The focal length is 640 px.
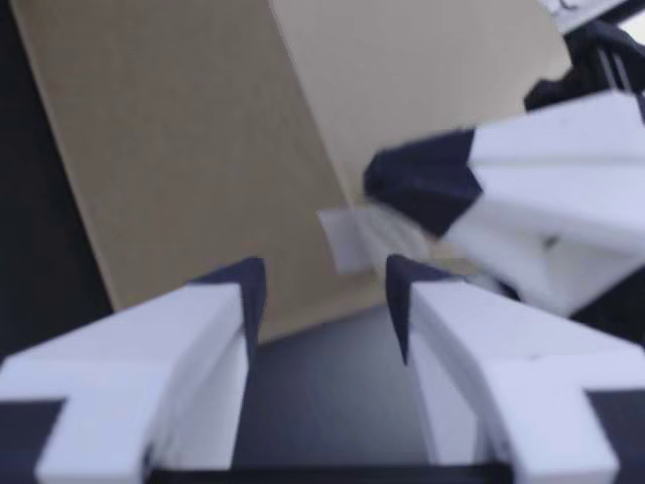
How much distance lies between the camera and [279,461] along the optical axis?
28.6cm

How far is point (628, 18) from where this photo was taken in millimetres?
645

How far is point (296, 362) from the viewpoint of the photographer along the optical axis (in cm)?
31.6

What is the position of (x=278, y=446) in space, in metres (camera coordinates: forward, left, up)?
(0.289, 0.029, -0.093)

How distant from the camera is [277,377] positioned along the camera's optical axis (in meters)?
0.30

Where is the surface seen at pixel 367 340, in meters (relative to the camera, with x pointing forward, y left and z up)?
(0.365, -0.014, -0.058)

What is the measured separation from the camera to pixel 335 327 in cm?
34.8

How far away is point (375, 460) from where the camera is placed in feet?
1.10

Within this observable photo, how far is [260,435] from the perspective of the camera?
0.926 feet

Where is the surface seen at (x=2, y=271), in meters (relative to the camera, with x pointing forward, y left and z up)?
(0.237, 0.125, -0.012)

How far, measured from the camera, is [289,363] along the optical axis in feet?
1.02

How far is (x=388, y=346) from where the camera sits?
0.38 metres
